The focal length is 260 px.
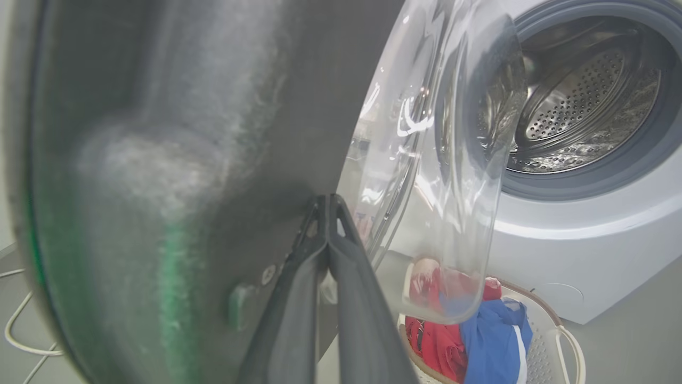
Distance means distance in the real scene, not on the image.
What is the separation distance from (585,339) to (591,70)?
675 mm

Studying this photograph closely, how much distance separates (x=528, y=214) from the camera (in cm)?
51.7

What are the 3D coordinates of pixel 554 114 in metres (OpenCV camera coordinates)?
(0.617, -0.202, 0.729)

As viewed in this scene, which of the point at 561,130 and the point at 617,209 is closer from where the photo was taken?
the point at 617,209

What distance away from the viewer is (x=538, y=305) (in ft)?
1.68

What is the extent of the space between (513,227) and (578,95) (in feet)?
1.51

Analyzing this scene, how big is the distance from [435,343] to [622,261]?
401 mm

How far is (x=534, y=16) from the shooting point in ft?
1.17

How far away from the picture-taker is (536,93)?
0.71m

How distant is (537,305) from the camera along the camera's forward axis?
51.4 cm

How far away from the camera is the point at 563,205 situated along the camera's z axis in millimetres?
483

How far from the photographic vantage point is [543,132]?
2.518 feet

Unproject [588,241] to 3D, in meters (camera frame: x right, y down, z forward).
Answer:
(0.478, 0.108, 0.482)

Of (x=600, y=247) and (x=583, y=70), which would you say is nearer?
(x=600, y=247)

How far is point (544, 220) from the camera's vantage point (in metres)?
0.51

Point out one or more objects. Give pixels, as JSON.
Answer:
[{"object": "door", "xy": [160, 160]}]

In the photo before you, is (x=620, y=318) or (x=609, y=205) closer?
(x=609, y=205)

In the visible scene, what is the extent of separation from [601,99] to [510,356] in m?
0.69
